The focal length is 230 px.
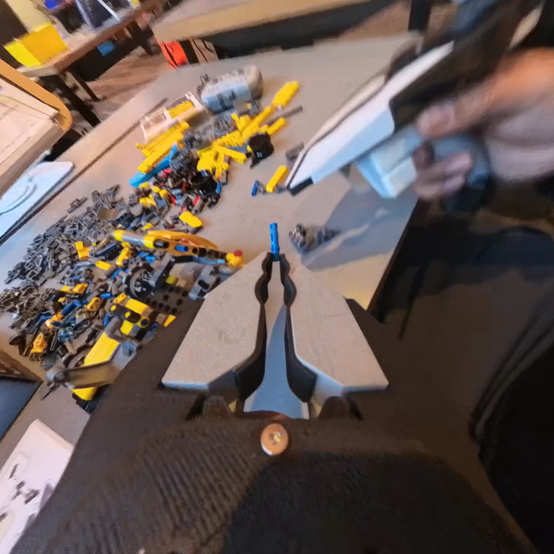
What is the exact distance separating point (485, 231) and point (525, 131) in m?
0.151

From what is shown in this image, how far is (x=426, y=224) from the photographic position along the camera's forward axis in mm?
282

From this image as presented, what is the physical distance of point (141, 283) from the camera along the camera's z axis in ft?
0.729

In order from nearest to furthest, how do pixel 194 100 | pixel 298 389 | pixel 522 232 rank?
pixel 298 389
pixel 522 232
pixel 194 100

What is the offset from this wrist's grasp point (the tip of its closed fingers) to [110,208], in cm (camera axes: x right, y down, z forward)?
(-24.5, -8.6, 19.0)

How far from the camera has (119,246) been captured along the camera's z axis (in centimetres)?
29.1

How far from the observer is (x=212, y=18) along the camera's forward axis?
49.5cm

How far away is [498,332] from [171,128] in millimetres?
526

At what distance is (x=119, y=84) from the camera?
10.931 ft

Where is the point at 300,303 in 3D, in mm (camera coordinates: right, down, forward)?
(10, 11, 93)

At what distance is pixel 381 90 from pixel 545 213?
0.256m

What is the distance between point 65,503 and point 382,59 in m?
0.519

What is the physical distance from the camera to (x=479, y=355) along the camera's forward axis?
0.683 ft

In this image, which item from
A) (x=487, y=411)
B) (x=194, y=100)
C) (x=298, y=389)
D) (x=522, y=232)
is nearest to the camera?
(x=298, y=389)

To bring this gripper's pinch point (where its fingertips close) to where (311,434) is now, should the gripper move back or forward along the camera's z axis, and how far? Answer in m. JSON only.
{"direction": "back", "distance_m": 0.102}

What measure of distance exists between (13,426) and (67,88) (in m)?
2.096

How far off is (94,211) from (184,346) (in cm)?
37.8

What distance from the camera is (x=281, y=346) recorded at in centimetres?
17.8

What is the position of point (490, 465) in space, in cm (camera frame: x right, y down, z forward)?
(15.7, 13.8, 17.0)

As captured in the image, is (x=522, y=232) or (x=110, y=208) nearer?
(x=522, y=232)

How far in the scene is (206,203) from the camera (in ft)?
0.975

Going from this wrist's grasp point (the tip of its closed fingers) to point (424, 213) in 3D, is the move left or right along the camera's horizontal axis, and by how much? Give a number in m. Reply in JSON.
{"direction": "right", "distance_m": 0.179}

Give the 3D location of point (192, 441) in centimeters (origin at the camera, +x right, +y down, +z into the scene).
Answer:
(-1.8, 3.5, 4.9)

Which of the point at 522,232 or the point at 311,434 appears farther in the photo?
the point at 522,232

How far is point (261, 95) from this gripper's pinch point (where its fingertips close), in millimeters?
394

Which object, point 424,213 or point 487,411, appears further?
point 424,213

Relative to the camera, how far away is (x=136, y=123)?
0.521 meters
